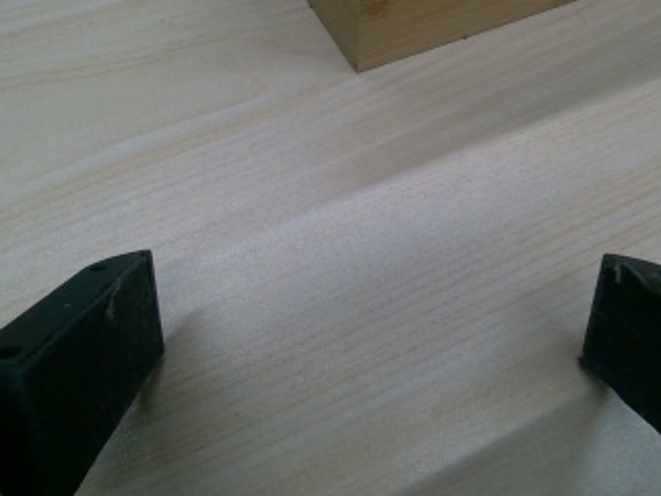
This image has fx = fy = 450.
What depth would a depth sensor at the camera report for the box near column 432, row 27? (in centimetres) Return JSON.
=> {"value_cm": 13.0}
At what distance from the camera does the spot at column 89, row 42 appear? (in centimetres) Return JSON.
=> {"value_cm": 14.0}
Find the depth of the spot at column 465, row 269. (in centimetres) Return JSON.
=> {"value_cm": 10.4}
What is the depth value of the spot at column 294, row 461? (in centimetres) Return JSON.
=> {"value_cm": 8.6}
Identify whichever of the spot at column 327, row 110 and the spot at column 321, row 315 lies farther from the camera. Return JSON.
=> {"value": "spot at column 327, row 110"}
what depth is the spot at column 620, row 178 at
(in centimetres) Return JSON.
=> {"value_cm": 11.5}
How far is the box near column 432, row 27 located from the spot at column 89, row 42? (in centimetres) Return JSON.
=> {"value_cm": 10.6}
